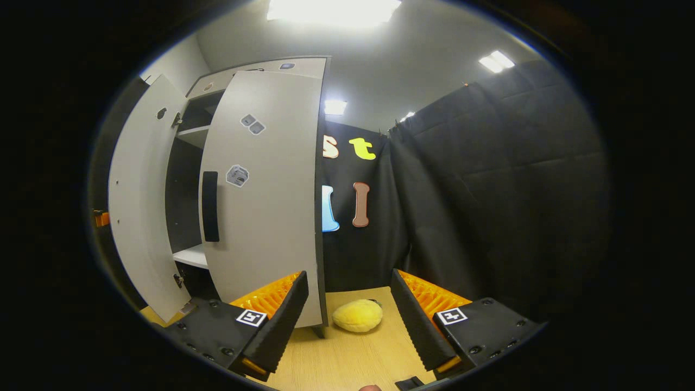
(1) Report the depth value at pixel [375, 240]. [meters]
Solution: 1.102 meters.
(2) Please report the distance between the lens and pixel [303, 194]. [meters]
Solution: 0.361 meters.
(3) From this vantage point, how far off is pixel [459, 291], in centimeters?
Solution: 69.7 centimeters.
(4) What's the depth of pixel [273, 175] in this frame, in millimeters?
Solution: 335 millimeters.
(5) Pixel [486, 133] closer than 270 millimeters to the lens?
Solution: Nope.
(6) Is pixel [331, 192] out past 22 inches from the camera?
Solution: Yep.
